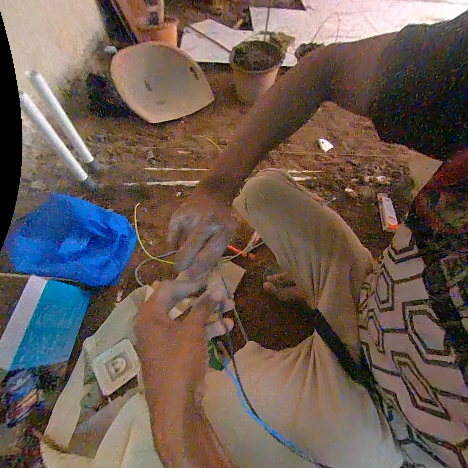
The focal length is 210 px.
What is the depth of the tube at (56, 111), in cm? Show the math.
Endpoints: (31, 70), (91, 163)
Real size ≈ 34.1 cm
Apparent size = sqrt((91 - 31)^2 + (163 - 70)^2) = 111 px
Depth = focal length * real size / apparent size = 210 * 34.1 / 111 = 64.5 cm
